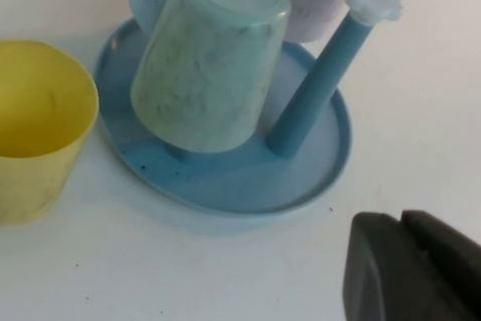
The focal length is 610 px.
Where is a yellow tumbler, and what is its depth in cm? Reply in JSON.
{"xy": [15, 101], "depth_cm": 36.1}
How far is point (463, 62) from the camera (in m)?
0.543
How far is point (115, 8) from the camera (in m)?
0.508
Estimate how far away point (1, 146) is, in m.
0.375
